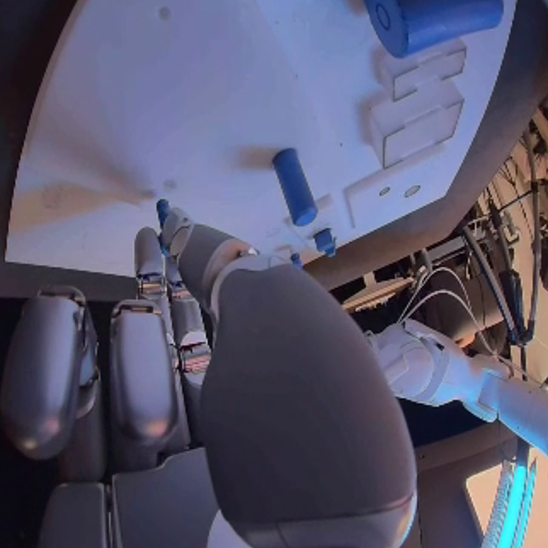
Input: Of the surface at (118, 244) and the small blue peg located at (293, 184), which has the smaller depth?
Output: the small blue peg located at (293, 184)
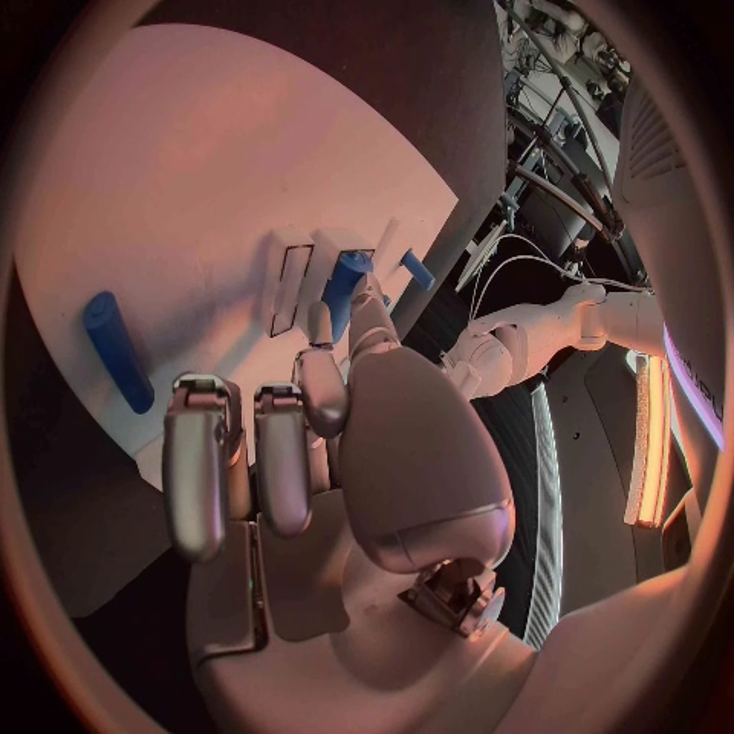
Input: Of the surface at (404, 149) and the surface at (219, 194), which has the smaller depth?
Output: the surface at (219, 194)
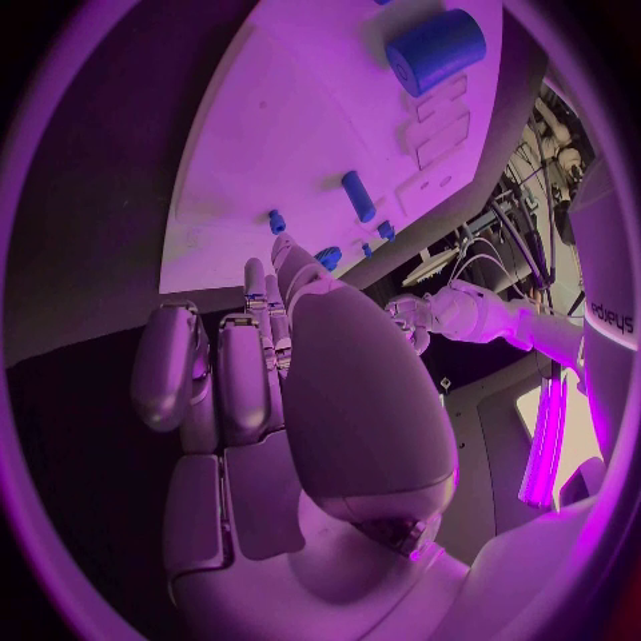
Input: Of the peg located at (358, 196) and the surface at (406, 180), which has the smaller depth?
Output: the peg located at (358, 196)
